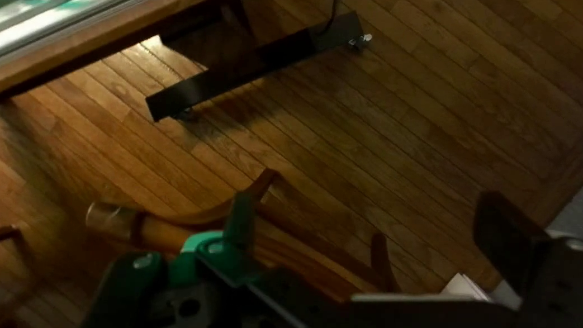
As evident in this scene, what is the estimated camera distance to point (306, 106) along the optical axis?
126.0 centimetres

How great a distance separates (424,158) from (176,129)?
773mm

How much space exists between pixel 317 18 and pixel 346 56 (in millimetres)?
143

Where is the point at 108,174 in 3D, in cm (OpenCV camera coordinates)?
(-59.1, 3.2, 132.6)

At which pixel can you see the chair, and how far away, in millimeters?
(164, 232), 302 millimeters

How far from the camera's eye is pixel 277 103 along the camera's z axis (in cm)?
126.4

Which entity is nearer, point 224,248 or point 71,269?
point 224,248

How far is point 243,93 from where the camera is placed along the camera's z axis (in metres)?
1.267

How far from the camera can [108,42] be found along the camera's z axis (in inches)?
17.71

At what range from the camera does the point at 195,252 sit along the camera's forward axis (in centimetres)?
11.3

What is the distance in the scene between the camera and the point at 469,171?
1.244 metres

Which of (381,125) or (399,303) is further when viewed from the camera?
(381,125)

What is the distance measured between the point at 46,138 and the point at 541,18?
5.186 ft

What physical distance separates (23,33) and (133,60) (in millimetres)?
871

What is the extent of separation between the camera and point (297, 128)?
4.151 ft

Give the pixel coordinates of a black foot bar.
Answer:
(254,67)

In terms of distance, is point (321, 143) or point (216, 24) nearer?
point (216, 24)

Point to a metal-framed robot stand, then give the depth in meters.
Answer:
[68, 15], 0.448 meters

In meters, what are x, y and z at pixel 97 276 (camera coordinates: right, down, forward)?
(-0.644, 0.373, 1.365)

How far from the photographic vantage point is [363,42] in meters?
1.197
